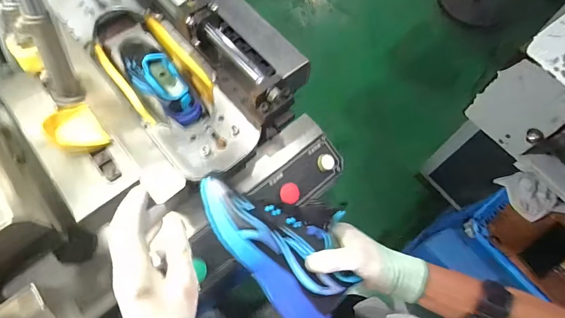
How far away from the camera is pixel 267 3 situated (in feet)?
7.746

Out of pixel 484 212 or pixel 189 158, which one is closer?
pixel 189 158

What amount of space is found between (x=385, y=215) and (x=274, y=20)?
150.5cm

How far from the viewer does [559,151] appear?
691 millimetres

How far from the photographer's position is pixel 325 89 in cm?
168.4

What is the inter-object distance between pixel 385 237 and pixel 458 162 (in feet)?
1.613

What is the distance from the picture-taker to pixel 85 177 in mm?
617

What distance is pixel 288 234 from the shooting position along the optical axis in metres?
0.417

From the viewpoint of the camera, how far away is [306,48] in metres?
1.752

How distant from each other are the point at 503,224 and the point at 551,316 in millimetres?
693

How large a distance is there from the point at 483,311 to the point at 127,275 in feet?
1.331

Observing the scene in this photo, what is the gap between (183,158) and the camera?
61.5cm

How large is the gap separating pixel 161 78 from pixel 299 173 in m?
0.347

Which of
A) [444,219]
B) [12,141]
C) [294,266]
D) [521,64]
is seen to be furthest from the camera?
[444,219]

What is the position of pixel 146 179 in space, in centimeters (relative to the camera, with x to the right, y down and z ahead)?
(-23.8, 3.5, 59.4)

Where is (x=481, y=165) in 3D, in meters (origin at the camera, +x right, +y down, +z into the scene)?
(0.711, 0.023, 1.214)

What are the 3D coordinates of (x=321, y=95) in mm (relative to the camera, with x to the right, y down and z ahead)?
(199, -321, 1711)

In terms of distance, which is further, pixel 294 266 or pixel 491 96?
pixel 491 96

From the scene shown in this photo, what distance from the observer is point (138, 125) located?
637 mm

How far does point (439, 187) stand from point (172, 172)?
1.326 m

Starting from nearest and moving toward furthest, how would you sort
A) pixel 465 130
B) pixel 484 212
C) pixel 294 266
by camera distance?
1. pixel 294 266
2. pixel 484 212
3. pixel 465 130

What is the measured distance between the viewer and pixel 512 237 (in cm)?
102.3
